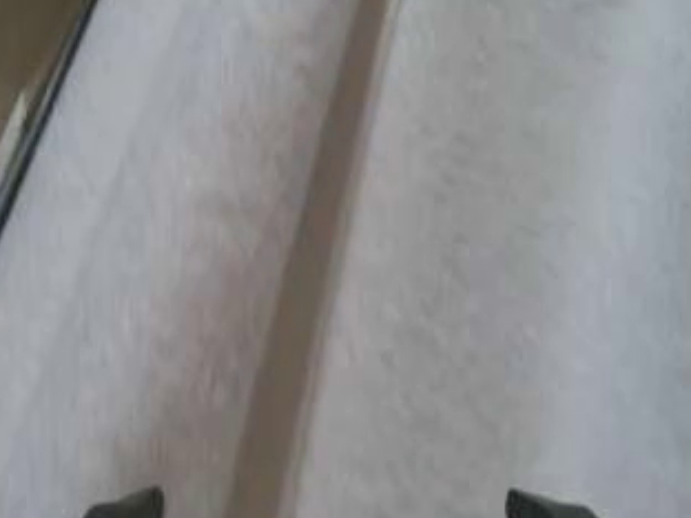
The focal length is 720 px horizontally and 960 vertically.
<question>The spot at pixel (417, 386) to the hanging towel at (470, 175), how far?</question>
<answer>7.5 centimeters</answer>
<question>What's the range from the camera to the spot at pixel (218, 330)?</question>
<answer>22.1 centimeters</answer>
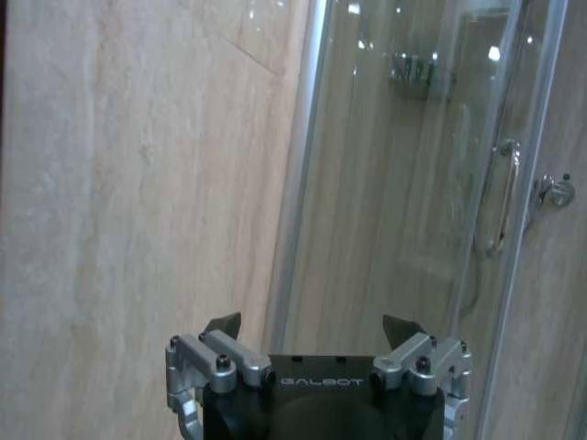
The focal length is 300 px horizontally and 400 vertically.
<question>The spot at pixel (206, 365) to the tiled wall at (138, 184), how far?</question>
<answer>35.5 centimeters</answer>
<question>What's the range from the camera to the tiled wall at (138, 184)?</question>
<answer>41.9 centimeters</answer>
